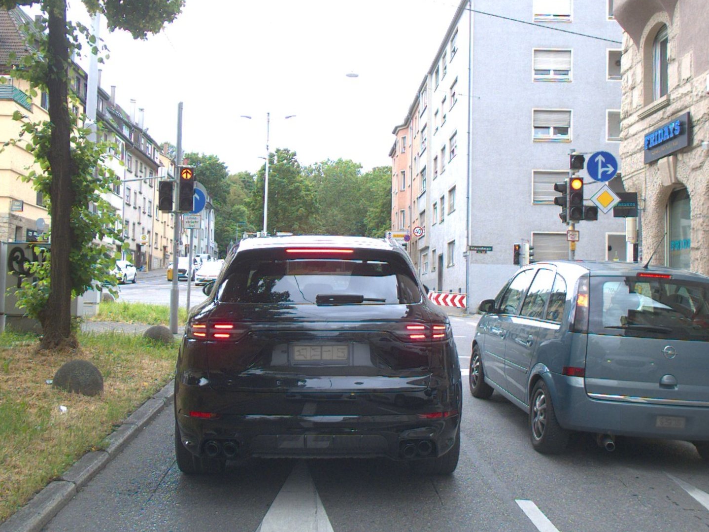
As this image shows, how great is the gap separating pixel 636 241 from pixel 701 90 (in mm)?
6984

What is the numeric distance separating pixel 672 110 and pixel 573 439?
36.7ft

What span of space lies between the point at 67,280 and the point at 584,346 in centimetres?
641

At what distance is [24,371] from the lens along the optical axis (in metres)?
8.71

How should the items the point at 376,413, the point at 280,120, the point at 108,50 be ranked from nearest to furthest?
the point at 376,413 → the point at 108,50 → the point at 280,120

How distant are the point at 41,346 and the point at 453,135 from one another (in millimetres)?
34434

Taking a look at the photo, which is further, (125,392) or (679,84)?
(679,84)

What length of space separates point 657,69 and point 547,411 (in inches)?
496

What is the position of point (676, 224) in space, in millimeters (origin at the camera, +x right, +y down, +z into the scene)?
(6555, -815, 16432)

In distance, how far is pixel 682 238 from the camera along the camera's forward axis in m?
16.5

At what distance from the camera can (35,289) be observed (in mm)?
10027

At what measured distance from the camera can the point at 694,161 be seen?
14.9 m

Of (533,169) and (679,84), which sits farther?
(533,169)

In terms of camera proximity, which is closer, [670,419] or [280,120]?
[670,419]

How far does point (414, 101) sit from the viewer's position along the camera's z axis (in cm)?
5795

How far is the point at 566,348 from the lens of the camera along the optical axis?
6.49 metres

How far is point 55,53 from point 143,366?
376cm

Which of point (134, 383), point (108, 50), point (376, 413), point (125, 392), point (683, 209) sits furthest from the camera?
point (683, 209)

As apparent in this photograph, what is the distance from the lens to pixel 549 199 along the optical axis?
36617 millimetres

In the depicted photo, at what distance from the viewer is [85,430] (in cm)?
607

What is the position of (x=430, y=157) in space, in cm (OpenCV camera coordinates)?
(484, -656, 5065)

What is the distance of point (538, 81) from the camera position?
36.9 metres

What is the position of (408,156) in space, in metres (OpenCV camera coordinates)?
(4.30, -8.36, 63.53)
